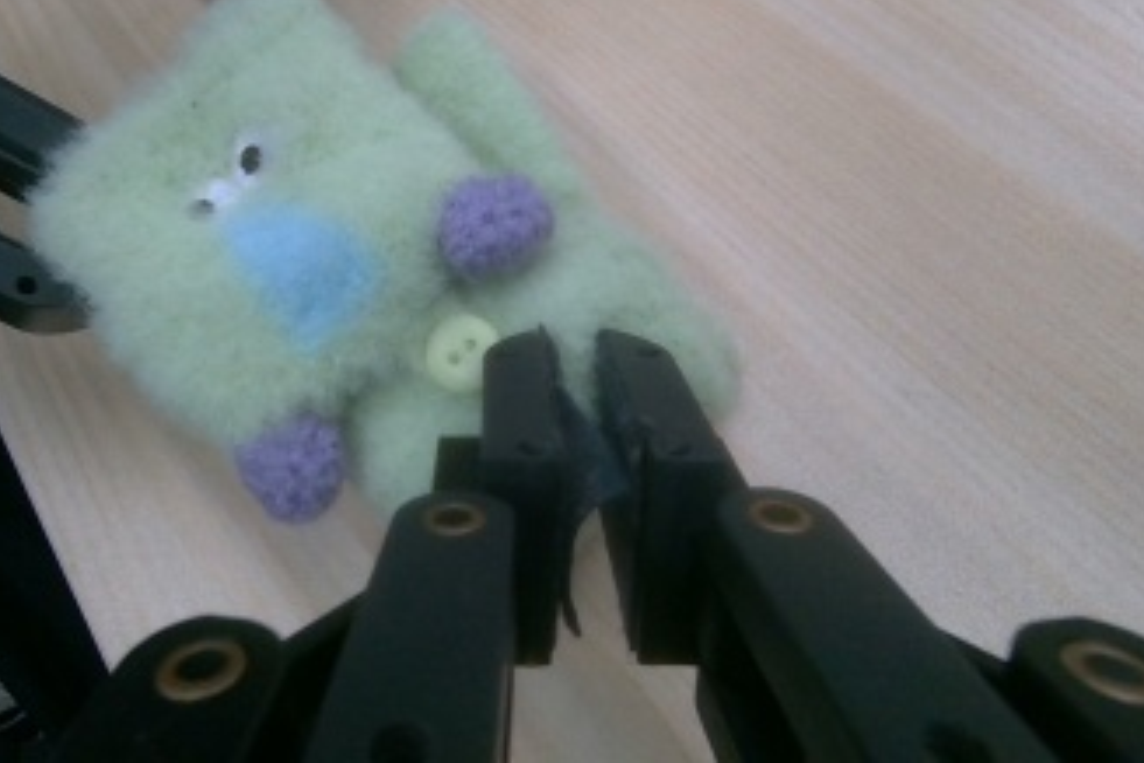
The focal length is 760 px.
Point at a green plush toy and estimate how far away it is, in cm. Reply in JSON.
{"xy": [316, 222], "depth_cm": 9.1}
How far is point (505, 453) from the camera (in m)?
0.074
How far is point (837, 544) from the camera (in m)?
0.065
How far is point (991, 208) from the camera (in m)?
0.143
